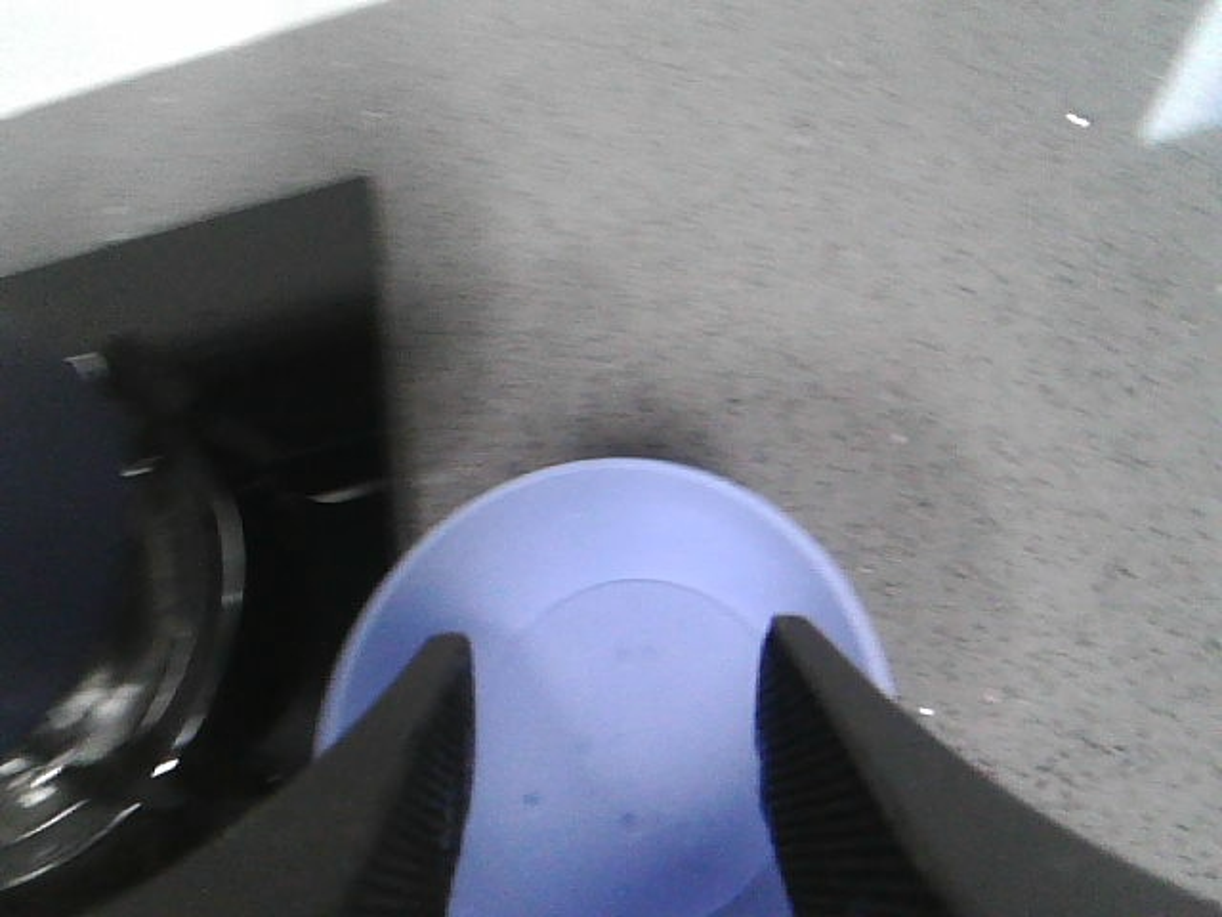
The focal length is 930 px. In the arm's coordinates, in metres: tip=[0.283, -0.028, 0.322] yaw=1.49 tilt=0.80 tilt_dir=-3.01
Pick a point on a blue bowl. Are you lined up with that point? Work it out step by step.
Blue bowl: at (613, 587)
Spot straight below the gripper: (763, 785)
Error right in the picture ~ -0.043 m
Error up in the picture ~ 0.064 m
Picture right, in the arm's axes = (cos(yaw), sin(yaw)) = (cos(1.49), sin(1.49)) = (0.081, 0.997)
Picture up, in the arm's axes = (-sin(yaw), cos(yaw)) = (-0.997, 0.081)
Move = error right * picture right + error up * picture up = -0.043 * (0.081, 0.997) + 0.064 * (-0.997, 0.081) = (-0.067, -0.038) m
Goal = tip + move = (0.283, -0.028) + (-0.067, -0.038) = (0.216, -0.066) m
Distance to move = sqrt((-0.067)**2 + (-0.038)**2) = 0.077 m
Lined up (within 0.02 m)? 0.077 >= 0.02, so no
